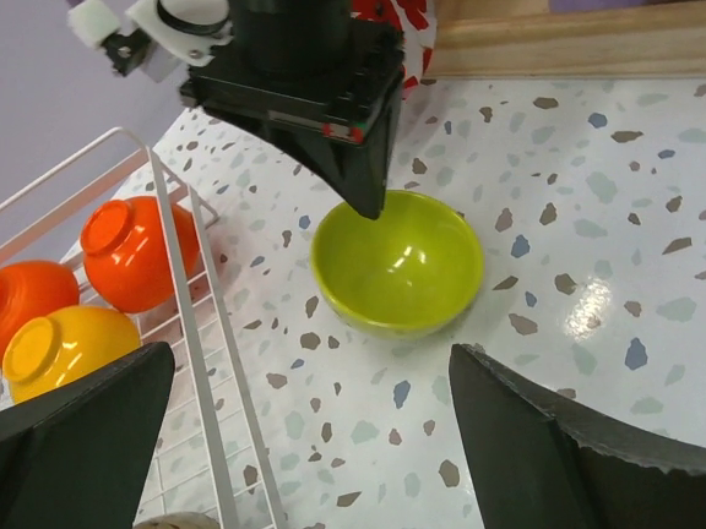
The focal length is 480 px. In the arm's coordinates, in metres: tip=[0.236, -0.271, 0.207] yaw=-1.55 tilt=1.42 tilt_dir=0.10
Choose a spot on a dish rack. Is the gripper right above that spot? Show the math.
Dish rack: at (218, 457)
Where the gripper would land: (454, 465)
Offset right in the image ≈ -0.101 m
Offset up in the image ≈ -0.004 m
Image right, in the arm's axes = (cos(yaw), sin(yaw)) = (cos(-1.55), sin(-1.55)) = (0.021, -1.000)
Image up, in the arm's axes = (-sin(yaw), cos(yaw)) = (1.000, 0.021)
Move = offset right × image right + offset up × image up = -0.101 × (0.021, -1.000) + (-0.004) × (1.000, 0.021) = (-0.006, 0.101) m
New position = tip + move = (0.236, -0.271) + (-0.006, 0.101) = (0.230, -0.170) m
Length of the move = √((-0.006)² + 0.101²) = 0.101 m
Lined up (within 0.02 m)? 0.101 ≥ 0.02, so no
